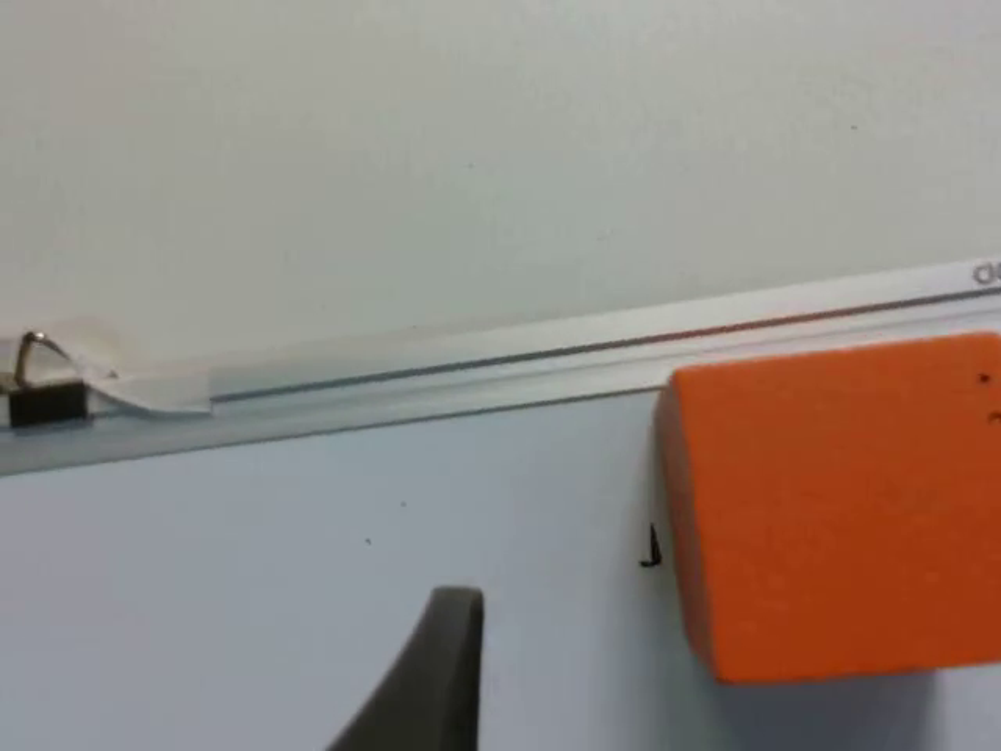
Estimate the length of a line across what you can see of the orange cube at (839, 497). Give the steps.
Actual size ≈ 4.8 cm
Opposite edges: (825, 352), (858, 675)
Size in pixels = √((858 − 825)² + (675 − 352)²) = 325 px
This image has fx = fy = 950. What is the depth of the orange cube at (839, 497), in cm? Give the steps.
Depth = focal length × actual size / size in pixels = 950 × 4.8 / 325 = 14.0 cm
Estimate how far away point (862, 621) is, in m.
0.142
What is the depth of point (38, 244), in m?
0.219
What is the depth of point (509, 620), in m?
0.198
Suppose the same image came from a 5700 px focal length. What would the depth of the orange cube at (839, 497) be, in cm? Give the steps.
Depth = focal length × actual size / size in pixels = 5700 × 4.8 / 325 = 84.2 cm
